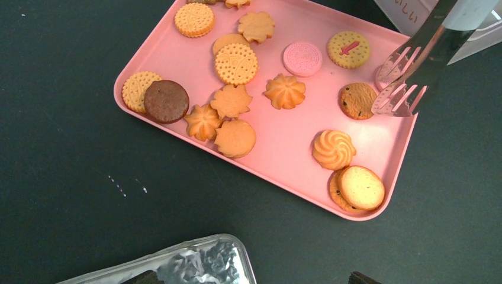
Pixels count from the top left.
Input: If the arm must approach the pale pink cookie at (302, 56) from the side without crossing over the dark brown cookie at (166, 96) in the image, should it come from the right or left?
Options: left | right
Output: right
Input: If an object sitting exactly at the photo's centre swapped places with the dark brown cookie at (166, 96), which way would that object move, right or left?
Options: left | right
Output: left
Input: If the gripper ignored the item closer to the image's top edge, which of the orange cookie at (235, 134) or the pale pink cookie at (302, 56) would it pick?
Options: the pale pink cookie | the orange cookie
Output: the orange cookie
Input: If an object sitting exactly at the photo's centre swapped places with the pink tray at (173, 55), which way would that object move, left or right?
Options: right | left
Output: left
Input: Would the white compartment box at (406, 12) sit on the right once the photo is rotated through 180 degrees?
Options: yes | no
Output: no
